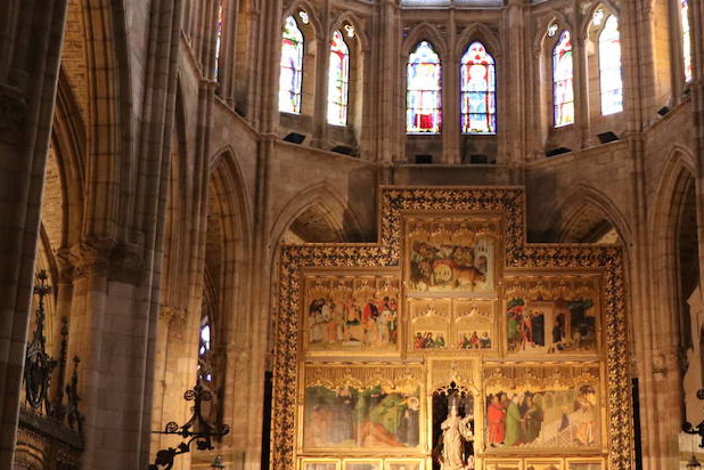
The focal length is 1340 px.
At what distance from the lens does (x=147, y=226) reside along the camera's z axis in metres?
21.9

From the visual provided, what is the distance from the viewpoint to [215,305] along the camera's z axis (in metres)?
31.8

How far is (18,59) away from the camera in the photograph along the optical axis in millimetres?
15592

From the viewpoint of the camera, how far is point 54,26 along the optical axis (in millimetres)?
16008

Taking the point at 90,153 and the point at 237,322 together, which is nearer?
the point at 90,153

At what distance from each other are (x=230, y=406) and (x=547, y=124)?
10.5 meters

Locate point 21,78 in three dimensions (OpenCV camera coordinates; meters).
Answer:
(-3.68, -1.77, 15.49)

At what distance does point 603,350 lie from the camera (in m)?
30.2

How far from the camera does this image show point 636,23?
31.3 metres

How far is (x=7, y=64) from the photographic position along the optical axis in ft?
50.4

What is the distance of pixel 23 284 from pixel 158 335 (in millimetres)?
10563

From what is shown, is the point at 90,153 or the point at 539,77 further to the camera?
the point at 539,77

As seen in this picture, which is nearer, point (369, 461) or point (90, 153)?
point (90, 153)

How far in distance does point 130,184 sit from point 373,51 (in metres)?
13.4

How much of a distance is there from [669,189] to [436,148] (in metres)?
6.44

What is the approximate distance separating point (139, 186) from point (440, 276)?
425 inches

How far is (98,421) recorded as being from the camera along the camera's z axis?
67.6ft

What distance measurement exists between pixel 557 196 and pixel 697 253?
3.64 m

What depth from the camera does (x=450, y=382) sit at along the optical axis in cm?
3044

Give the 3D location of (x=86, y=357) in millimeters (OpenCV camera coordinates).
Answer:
(-3895, 1790, 20650)

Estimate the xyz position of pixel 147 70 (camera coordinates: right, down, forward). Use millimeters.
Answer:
(-3351, -2730, 22563)
